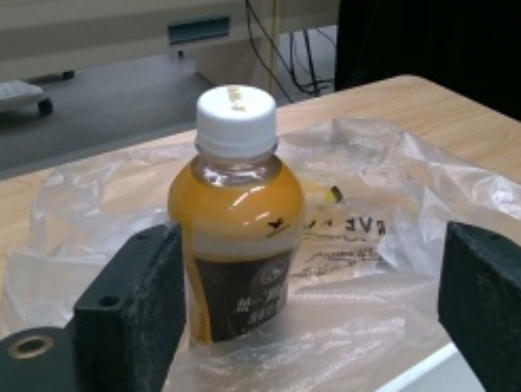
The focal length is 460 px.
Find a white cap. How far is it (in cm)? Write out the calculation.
Pixel: (236, 107)
Opposite edges: (198, 121), (274, 121)
Span in the image = 274 − 198 = 76 px
Real span ≈ 2.8 cm
Distance = focal length × real span / span in the image = 460 × 2.8 / 76 = 16.9 cm
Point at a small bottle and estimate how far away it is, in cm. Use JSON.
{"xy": [236, 196], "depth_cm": 17.6}
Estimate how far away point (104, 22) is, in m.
1.277
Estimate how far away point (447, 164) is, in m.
0.316
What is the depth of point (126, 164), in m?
0.297
